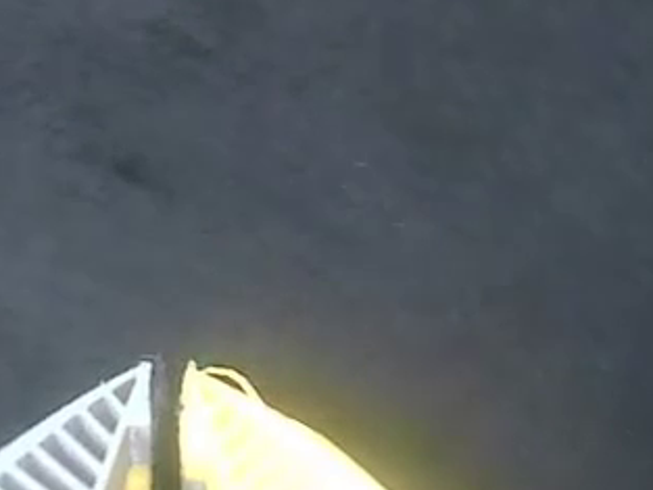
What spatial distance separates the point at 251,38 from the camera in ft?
0.48

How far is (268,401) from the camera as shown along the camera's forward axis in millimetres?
140

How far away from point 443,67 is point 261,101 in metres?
0.03

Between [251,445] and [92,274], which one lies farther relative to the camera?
[92,274]

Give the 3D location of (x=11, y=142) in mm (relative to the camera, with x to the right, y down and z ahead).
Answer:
(-48, -16, 142)

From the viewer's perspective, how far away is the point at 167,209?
14.2 cm

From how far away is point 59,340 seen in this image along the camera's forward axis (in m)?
0.14

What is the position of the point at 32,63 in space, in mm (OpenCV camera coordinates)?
(-45, -28, 143)

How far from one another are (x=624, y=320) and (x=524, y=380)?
0.057ft

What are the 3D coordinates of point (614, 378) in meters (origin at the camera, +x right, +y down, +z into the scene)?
(0.042, 0.020, 0.143)

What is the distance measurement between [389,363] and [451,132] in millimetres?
36

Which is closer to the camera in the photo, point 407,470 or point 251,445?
point 251,445

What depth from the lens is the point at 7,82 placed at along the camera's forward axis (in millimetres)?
143

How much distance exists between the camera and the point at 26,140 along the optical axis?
0.465 feet

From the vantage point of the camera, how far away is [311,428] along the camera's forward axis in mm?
139

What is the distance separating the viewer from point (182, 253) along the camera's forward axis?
141 millimetres

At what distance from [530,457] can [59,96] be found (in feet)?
0.29

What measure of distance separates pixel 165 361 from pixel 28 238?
1.10 inches

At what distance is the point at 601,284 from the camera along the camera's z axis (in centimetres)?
14.4

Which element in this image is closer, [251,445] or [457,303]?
[251,445]
